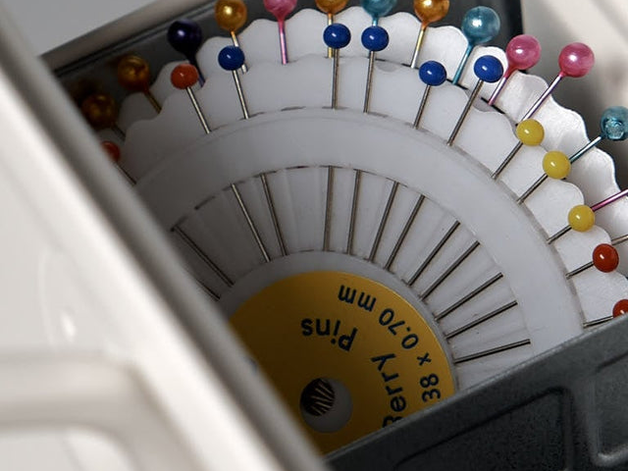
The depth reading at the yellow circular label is forty-four centimetres.
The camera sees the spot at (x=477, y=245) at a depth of forty-four centimetres.
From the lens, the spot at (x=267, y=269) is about forty-four centimetres away.
